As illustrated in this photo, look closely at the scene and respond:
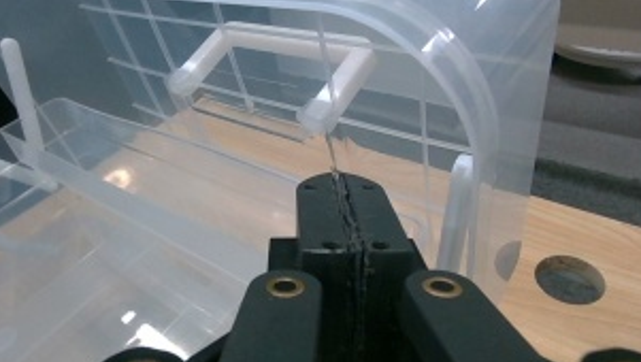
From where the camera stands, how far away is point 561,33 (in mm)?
1263

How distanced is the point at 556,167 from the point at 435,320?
1470mm

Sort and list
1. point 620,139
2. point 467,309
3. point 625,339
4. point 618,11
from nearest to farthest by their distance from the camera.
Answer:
point 467,309 → point 625,339 → point 618,11 → point 620,139

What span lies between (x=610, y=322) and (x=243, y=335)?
0.369m

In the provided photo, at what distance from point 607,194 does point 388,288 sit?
1405 millimetres

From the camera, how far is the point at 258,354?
60mm

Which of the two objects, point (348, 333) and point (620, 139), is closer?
point (348, 333)

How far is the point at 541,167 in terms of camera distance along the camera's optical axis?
138.5 centimetres

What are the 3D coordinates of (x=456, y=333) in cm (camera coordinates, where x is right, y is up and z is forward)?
(1.9, -2.1, 6.5)

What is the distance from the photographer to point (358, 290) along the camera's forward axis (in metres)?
0.086

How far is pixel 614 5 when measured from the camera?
116.1cm

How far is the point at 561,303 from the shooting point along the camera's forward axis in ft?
1.193

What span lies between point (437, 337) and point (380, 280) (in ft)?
0.070

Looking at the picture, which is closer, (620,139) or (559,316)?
(559,316)

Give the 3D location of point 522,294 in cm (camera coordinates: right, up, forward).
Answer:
(16.0, -9.0, 37.3)

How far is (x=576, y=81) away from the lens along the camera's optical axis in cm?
169.7

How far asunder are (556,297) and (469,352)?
35.7cm

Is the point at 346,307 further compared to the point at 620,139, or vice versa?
the point at 620,139

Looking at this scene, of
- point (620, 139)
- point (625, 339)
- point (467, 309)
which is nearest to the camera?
point (467, 309)

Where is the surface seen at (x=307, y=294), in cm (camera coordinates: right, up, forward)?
(-0.2, -1.8, 7.3)

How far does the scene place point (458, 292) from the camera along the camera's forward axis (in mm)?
76

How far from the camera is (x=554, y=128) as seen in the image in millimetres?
1513

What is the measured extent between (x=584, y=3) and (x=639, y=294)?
3.534 feet
